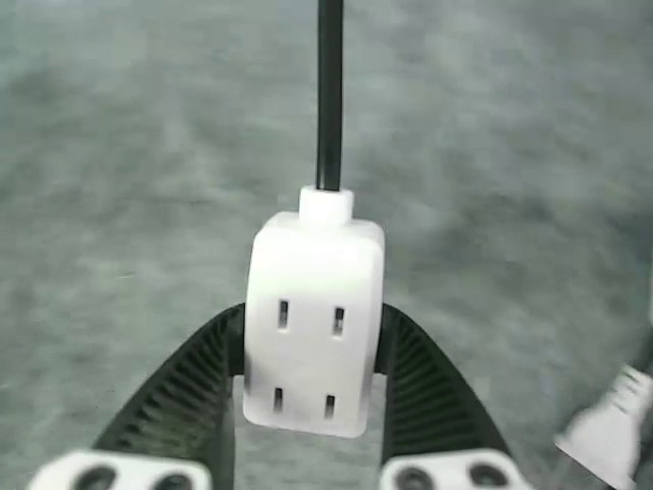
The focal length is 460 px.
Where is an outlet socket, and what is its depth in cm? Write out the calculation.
Pixel: (317, 296)
Edge pixels: (298, 429), (327, 191)
Size in pixels = √((327 − 298)² + (429 − 191)²) = 240 px
True size ≈ 5.8 cm
Distance = focal length × true size ÷ size in pixels = 460 × 5.8 ÷ 240 = 11.1 cm
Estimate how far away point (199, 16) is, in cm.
14.4
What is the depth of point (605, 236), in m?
0.157
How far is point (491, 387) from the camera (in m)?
0.168
